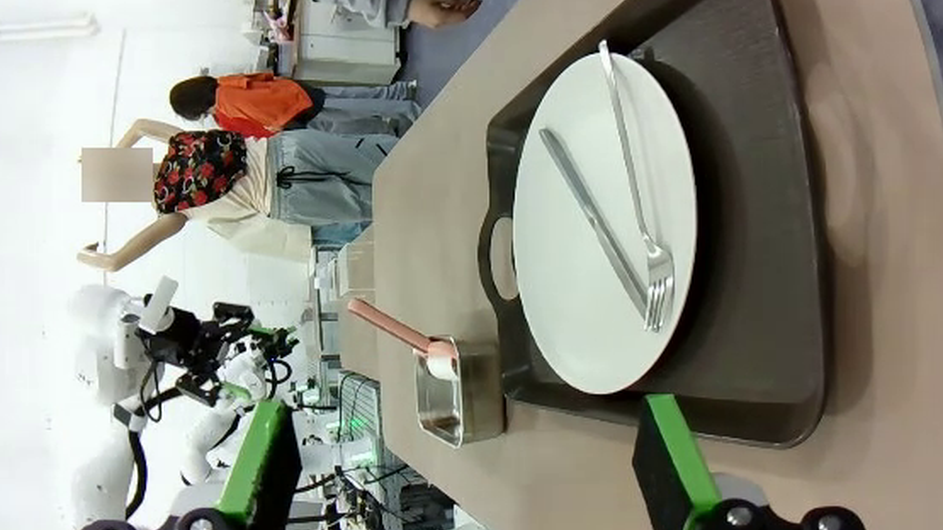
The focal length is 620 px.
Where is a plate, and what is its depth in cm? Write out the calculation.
Location: (585, 323)
Endpoints: (605, 82), (605, 393)
Span in pixels = 393 - 82 = 311 px
Physical span: about 23.1 cm
Depth = focal length * physical span / span in pixels = 620 * 23.1 / 311 = 46.1 cm
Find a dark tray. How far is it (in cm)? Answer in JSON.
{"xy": [743, 362], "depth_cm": 34.0}
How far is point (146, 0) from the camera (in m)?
4.251
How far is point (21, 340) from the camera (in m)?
3.803
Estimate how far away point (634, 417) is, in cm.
43.1
